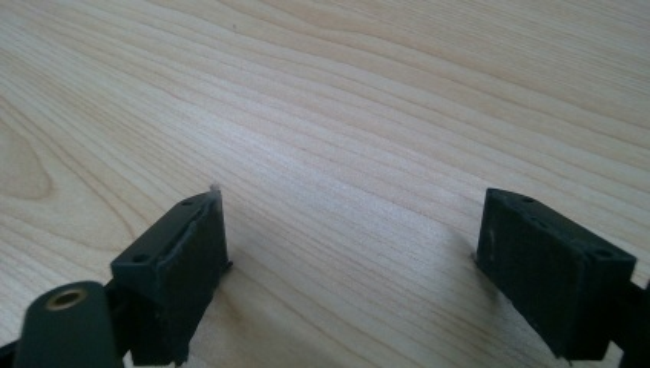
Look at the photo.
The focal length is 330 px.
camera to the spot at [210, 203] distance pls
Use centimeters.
approx. 8.2 cm
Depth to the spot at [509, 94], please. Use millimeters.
approx. 144 mm
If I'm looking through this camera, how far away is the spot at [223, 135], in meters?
approx. 0.132 m
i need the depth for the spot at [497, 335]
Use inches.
approx. 3.8 in
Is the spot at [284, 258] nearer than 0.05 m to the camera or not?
no
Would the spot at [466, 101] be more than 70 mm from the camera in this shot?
yes
